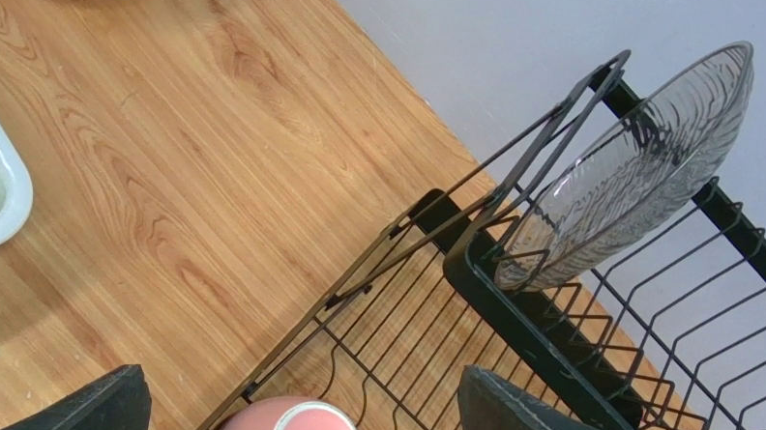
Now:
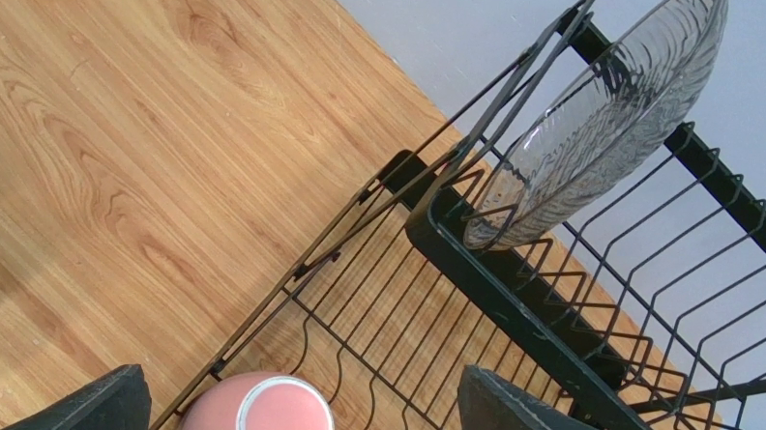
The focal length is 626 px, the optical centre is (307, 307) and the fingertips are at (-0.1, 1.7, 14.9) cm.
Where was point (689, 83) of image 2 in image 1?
[715, 147]
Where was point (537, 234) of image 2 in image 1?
[566, 278]
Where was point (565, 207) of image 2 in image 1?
[595, 255]
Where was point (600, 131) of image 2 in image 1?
[628, 183]
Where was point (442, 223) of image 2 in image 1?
[478, 265]
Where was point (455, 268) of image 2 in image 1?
[489, 307]
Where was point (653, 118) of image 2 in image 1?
[682, 177]
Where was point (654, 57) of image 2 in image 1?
[682, 116]
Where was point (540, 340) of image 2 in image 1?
[566, 379]
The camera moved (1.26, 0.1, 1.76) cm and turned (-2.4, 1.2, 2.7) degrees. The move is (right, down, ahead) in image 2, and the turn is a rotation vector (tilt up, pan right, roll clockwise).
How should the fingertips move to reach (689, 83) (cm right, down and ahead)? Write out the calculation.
In image 1: (715, 147)
Lens distortion: small
With the camera's turn undone = (715, 147) rotated by (2.4, -1.2, -2.7) degrees = (693, 102)
Parallax in y = 102 − 83 = 19 px
Pixels from centre = 102 − 307 = -205 px
Depth = (focal length × move down − pixels from centre × move ahead) / parallax = (626 × 0.1 − (-205) × 1.76) / 19 = (62.6 − (-360.8)) / 19 = 423.4 / 19 = 22.3 cm
Right of the camera ≈ 13.8 cm
Down from the camera ≈ -8.1 cm
Offset = (right, down, depth) − fingertips = (13.8, -8.1, 22.3) − (-0.1, 1.7, 14.9) = (13.9, -9.8, 7.4) cm
If I closed now, would that point be between the fingertips? no
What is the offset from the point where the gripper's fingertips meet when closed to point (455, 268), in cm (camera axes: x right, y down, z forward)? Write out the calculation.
In image 1: (489, 307)
Lens distortion: small
With the camera's turn undone = (489, 307) rotated by (2.4, -1.2, -2.7) degrees = (474, 273)
Parallax in x = 474 − 455 = 19 px
Pixels from centre = 474 − 307 = 167 px
Depth = (focal length × move right − pixels from centre × move ahead) / parallax = (626 × 1.26 − 167 × 1.76) / 19 = (788.76 − 293.92) / 19 = 494.84 / 19 = 26.0 cm
Right of the camera = (x − centre x) × depth / focal length = (455 − 307) × 26.0 / 626 = 6.1 cm
Down from the camera = (y − centre y) × depth / focal length = (268 − 307) × 26.0 / 626 = -1.6 cm
Offset = (right, down, depth) − fingertips = (6.1, -1.6, 26.0) − (-0.1, 1.7, 14.9) = (6.2, -3.3, 11.1) cm
If I closed now, would that point be between the fingertips? no
